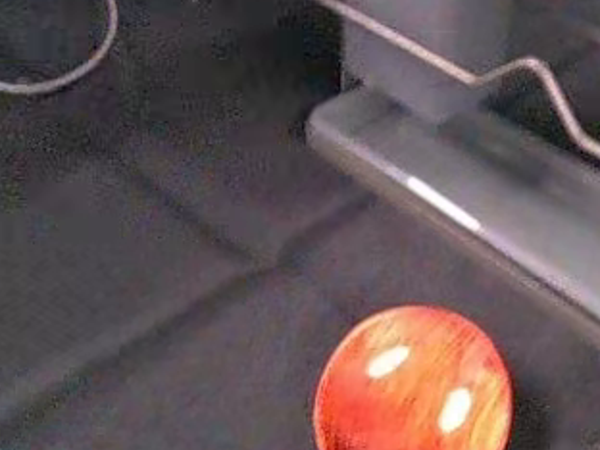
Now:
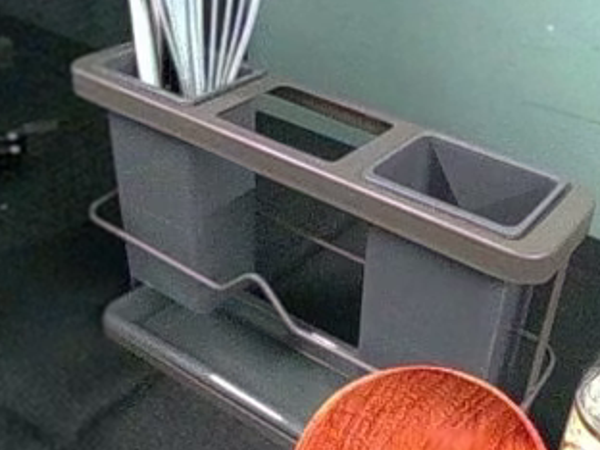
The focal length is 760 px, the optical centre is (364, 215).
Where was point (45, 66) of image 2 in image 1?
out of view
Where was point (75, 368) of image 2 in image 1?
[276, 176]
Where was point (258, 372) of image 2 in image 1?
[494, 201]
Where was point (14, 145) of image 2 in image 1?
out of view
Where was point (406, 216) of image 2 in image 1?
out of view
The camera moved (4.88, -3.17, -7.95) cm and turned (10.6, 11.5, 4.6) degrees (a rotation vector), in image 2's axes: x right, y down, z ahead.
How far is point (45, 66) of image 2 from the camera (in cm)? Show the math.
Match in image 1: out of view, so can't triangulate
Depth ≈ 73.9 cm
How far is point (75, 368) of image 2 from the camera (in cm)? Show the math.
Match in image 1: (276, 176)
Lens distortion: small
With the camera's turn undone = (276, 176) rotated by (-10.6, -11.5, -4.6) degrees = (117, 333)
Disparity in x = 117 − 75 = 42 px
Pixels from centre = 117 − 364 = -247 px
Depth = (focal length × move right − pixels from centre × move ahead) ÷ disparity = (760 × 4.88 − (-247) × (-7.95)) ÷ 42 = (3708.8 − 1963.65) ÷ 42 = 1745.15 ÷ 42 = 41.6 cm
